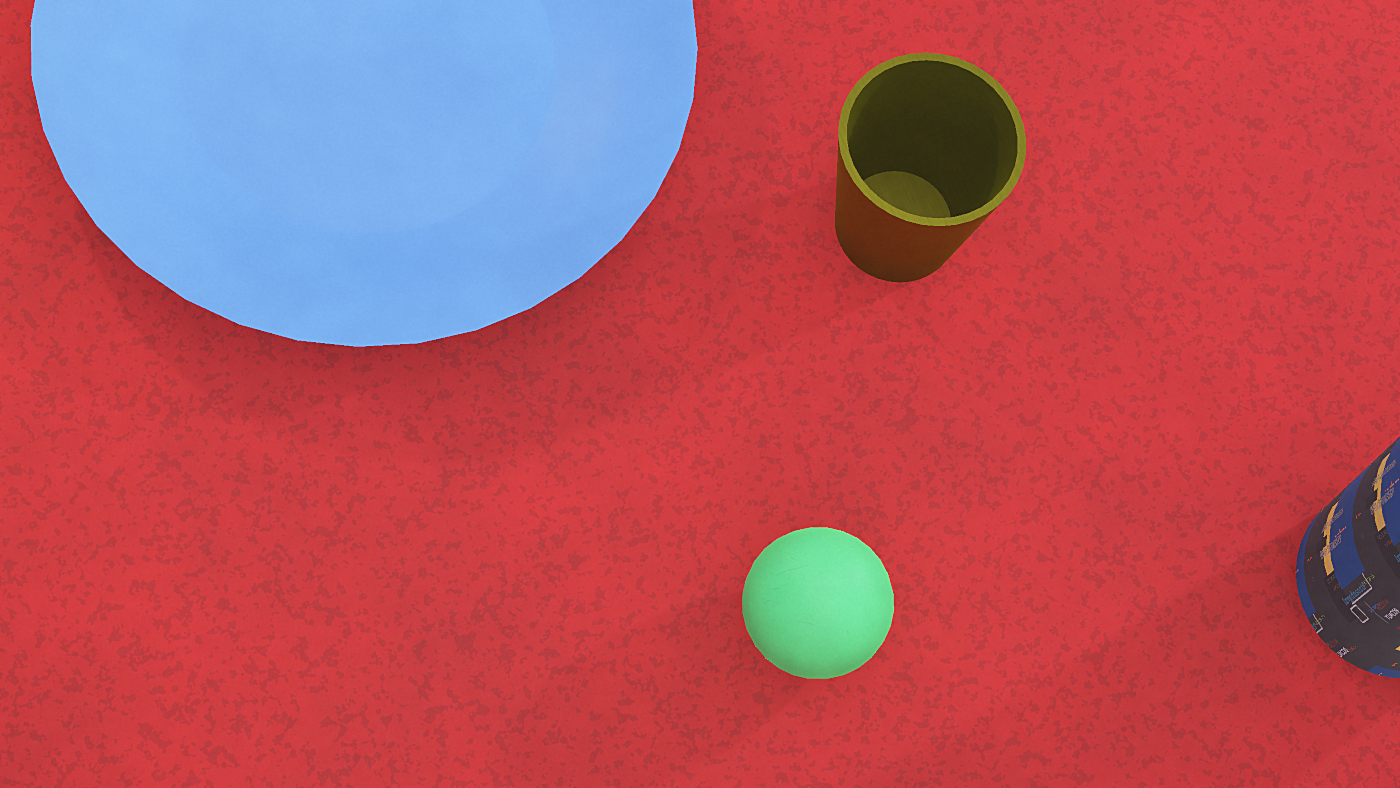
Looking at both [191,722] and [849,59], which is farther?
[849,59]

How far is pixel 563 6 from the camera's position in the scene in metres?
1.047

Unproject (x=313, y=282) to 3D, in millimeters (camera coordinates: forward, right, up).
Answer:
(992, -140, 41)

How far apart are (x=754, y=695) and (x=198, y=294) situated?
0.802 ft

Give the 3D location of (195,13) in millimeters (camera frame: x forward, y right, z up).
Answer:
(1033, -191, 144)

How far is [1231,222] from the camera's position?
105.1 centimetres

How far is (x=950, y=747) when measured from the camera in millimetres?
970

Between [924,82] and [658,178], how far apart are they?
0.104 m

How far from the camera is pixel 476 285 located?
99.3 centimetres

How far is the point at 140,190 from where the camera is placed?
99.4 cm

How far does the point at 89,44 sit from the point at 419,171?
130mm

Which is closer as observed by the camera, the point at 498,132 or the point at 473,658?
the point at 473,658

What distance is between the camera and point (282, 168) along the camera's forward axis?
3.331 feet

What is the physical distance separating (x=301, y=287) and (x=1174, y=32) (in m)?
0.358

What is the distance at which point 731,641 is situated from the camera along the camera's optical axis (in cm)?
97.6

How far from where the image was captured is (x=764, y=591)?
0.938 m
